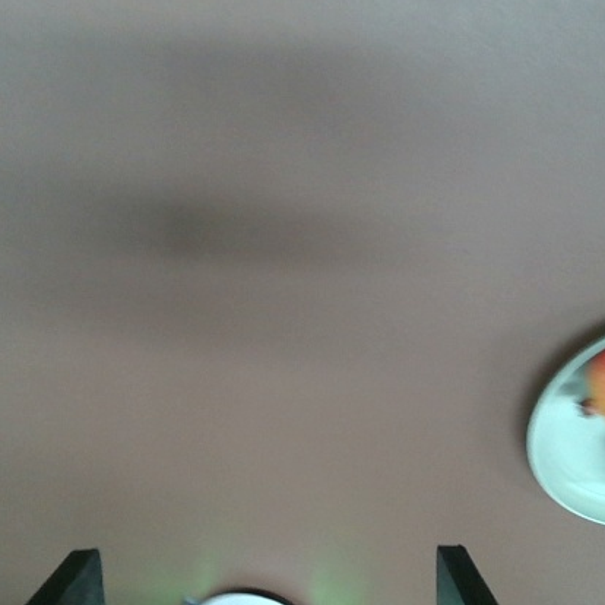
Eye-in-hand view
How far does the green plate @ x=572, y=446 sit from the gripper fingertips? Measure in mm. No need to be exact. 426
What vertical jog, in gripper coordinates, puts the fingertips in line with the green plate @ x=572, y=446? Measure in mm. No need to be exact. 67 down
